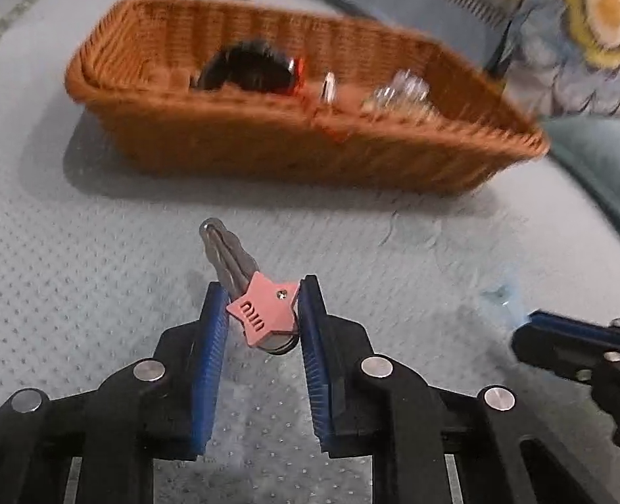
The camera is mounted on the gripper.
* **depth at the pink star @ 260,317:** 12.0 cm
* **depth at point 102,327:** 14.2 cm
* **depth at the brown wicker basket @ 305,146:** 19.6 cm
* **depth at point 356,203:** 23.5 cm
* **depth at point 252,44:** 21.7 cm
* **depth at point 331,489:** 12.3 cm
